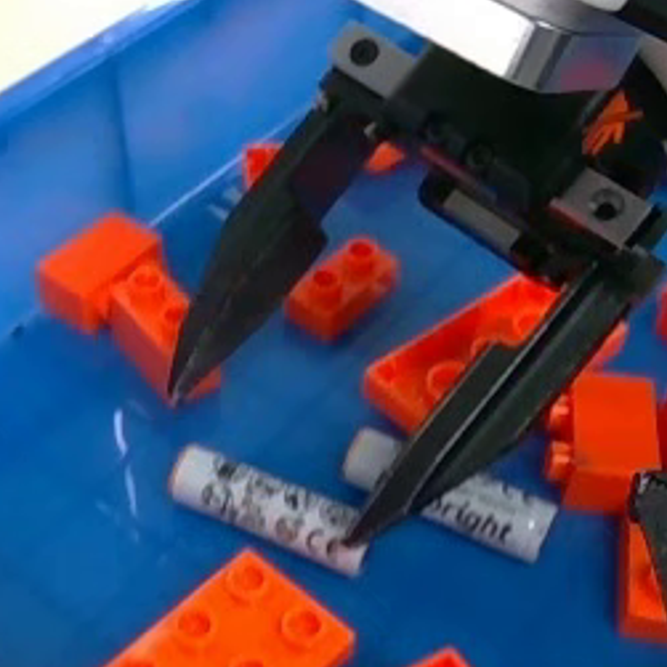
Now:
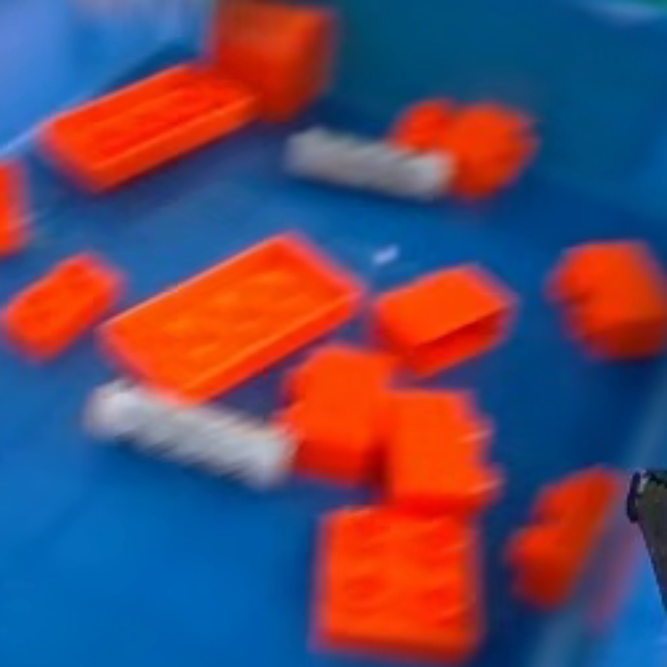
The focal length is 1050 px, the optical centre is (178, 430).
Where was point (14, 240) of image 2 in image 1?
hidden
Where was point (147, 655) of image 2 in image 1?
[438, 631]
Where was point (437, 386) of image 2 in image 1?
out of view
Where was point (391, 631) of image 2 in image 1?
out of view
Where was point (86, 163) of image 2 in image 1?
hidden
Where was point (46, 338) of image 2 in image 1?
[330, 317]
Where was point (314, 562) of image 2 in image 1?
[603, 551]
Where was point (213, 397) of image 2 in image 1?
hidden
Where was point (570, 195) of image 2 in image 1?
out of view
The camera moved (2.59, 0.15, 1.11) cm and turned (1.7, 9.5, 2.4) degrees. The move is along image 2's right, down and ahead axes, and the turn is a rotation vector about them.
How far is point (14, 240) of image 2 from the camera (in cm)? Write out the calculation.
In image 1: hidden, so can't triangulate
Estimated depth ≈ 28.7 cm
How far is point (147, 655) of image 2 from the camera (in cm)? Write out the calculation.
In image 1: (438, 631)
Lens distortion: small
Corrected for the turn = (438, 631) rotated by (-1.7, -9.5, -2.4) degrees = (269, 650)
Shift in x = 269 − 147 = 122 px
Pixels from centre = 269 − 178 = 91 px
Depth = (focal length × move right − pixels from centre × move ahead) / shift = (1050 × 2.59 − 91 × 1.11) / 122 = (2719.5 − 101.01) / 122 = 2618.49 / 122 = 21.5 cm
